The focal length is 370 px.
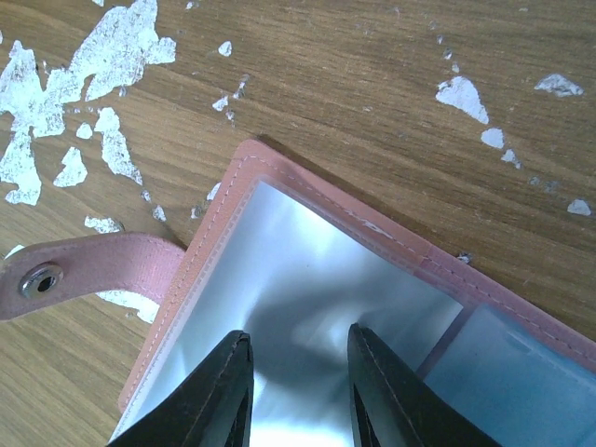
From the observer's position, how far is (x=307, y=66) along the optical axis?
0.099 metres

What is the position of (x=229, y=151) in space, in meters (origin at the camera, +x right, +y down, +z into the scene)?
(-0.021, -0.022, 0.109)

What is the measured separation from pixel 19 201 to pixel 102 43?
0.074m

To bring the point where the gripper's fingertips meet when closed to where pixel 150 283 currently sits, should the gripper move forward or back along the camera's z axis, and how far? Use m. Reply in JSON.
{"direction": "forward", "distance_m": 0.023}

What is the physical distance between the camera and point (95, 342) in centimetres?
13.6

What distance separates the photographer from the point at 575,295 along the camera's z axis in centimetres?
7.9

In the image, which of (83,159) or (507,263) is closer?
(507,263)

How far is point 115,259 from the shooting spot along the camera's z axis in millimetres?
109

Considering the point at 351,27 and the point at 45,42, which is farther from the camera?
the point at 45,42

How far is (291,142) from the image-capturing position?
10.2 centimetres

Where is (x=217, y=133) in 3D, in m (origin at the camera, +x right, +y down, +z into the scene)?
(-0.025, -0.028, 0.110)

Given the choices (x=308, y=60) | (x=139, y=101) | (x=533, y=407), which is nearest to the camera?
(x=533, y=407)

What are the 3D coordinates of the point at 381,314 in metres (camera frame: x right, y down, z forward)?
(0.020, 0.022, 0.091)

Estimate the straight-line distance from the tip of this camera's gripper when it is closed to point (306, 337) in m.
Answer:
0.004

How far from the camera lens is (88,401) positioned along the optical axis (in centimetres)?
14.0

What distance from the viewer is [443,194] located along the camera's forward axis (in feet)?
0.289

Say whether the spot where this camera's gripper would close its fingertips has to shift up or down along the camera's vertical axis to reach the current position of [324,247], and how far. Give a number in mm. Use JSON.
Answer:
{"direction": "up", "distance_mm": 27}

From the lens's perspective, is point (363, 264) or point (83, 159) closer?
point (363, 264)

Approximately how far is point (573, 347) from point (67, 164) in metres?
0.165

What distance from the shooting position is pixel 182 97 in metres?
0.114

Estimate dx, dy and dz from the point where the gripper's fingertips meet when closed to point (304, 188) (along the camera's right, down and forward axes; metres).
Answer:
(0.001, -0.043, 0.004)

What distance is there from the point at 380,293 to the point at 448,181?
32 mm

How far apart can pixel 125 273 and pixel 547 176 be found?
4.63 inches

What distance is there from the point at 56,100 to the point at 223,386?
0.420 feet

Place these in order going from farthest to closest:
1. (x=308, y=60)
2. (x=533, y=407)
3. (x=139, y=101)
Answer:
(x=139, y=101), (x=308, y=60), (x=533, y=407)

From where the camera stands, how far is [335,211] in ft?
0.315

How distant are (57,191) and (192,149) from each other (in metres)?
0.065
